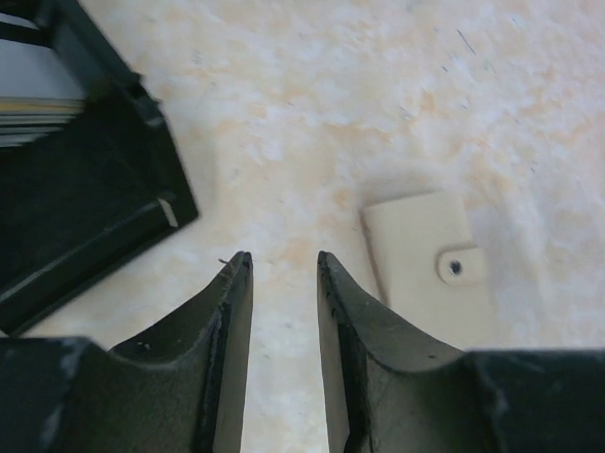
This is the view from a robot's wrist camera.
What's the approach-axis offset to the small black boxy card holder @ (15,196) from the fingertips? [inches]
2.9 in

What's the approach-axis offset to the pale beige flat rectangular card @ (417,258) from the fingertips? [inches]
3.1 in

What is the lateral distance, with direction, from the gripper tips to the pale beige flat rectangular card @ (417,258)? [inches]
right 3.4 in

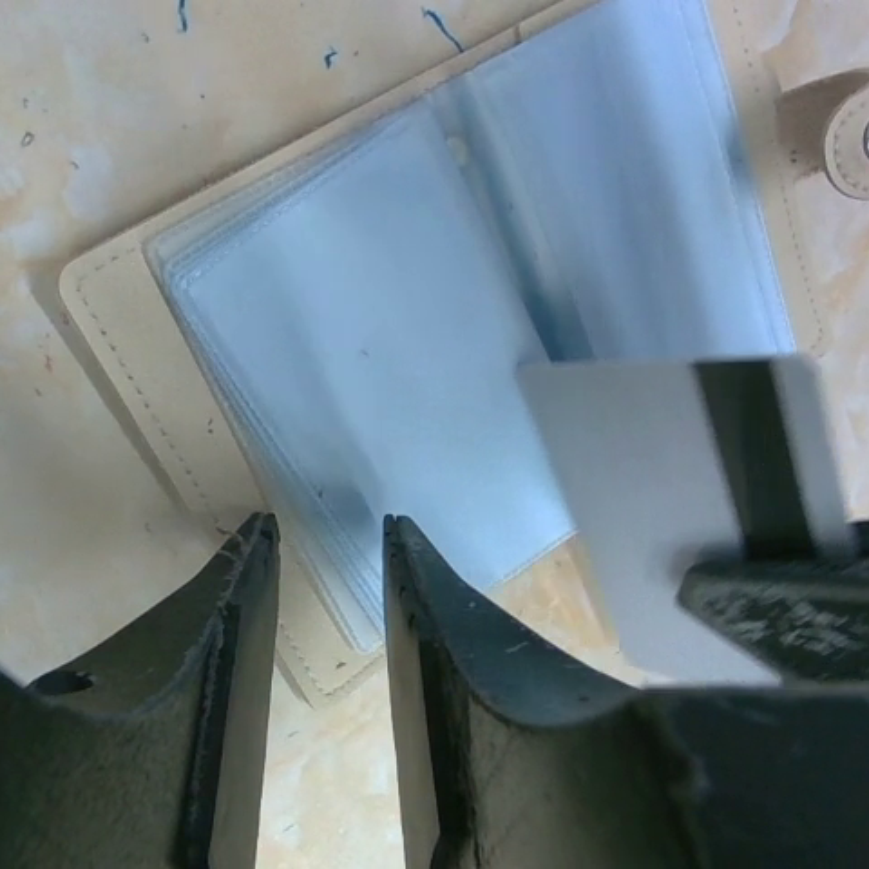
What's the approach-axis offset to the grey striped credit card @ (670,487) from the fingertips? [inches]
0.2 in

What is the lateral distance, with direction, from the gripper tips to the grey striped credit card @ (670,487)? [inches]
right 2.5 in

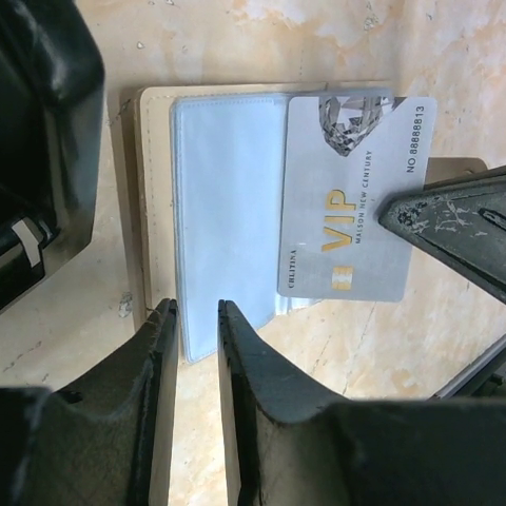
What's the approach-axis offset to the silver-grey credit card @ (344,201) from the fingertips? [inches]
2.1 in

What is the lateral distance, with direction, from the gripper tips to the silver-grey credit card @ (344,201)? [inches]
right 2.3 in

